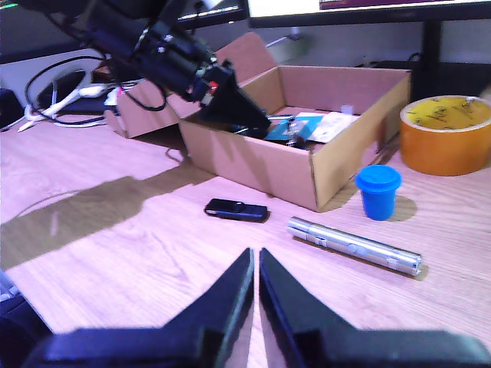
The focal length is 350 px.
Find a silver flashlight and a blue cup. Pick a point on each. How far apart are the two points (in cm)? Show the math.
Silver flashlight: at (354, 244), depth ≈ 28.1 cm
Blue cup: at (378, 192), depth ≈ 29.4 cm
Gap in the image plane ≈ 4.9 cm
Depth gap = 29.4 - 28.1 = 1.3 cm
Distance = sqrt(gap in the image plane^2 + depth gap^2) = sqrt(4.9^2 + 1.3^2) = 5.1 cm
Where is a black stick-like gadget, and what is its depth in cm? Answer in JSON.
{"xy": [236, 209], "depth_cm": 36.0}
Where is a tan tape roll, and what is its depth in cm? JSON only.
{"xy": [444, 134], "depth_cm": 32.7}
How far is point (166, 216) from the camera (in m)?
0.396
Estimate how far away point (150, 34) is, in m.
0.332
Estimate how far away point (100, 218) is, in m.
0.421
